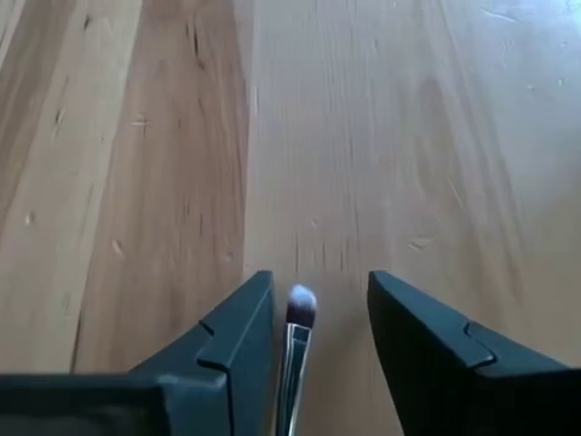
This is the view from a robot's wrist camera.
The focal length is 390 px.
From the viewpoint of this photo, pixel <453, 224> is 11.8 cm away.
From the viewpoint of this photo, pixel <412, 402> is 8.0 cm away.
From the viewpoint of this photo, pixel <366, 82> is 13.5 cm away.
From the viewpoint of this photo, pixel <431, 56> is 14.2 cm away.
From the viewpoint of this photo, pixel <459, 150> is 12.8 cm away.
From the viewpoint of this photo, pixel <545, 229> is 11.9 cm away.
